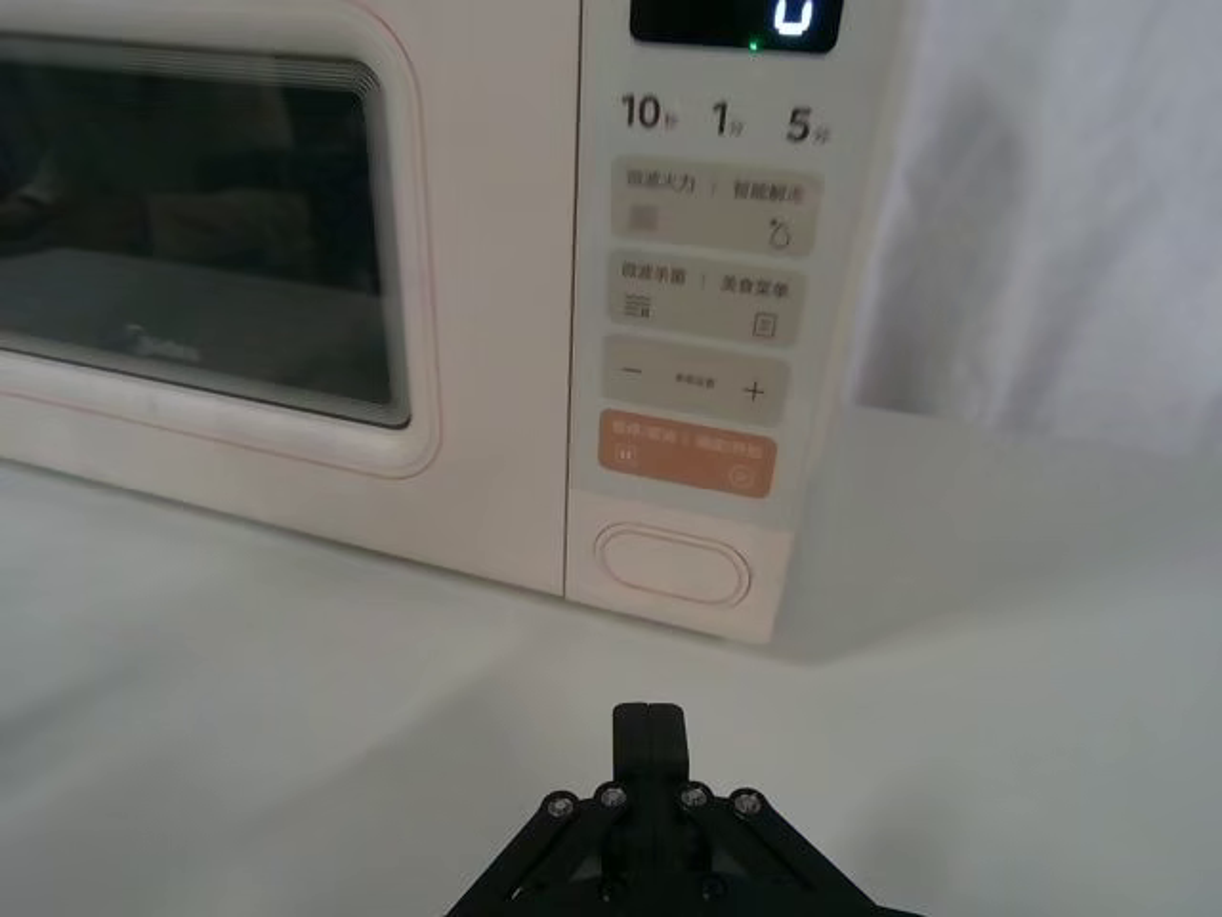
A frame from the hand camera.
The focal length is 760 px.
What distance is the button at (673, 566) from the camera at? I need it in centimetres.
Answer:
About 27.2 centimetres.
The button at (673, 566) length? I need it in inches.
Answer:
Roughly 2.2 inches at its longest.
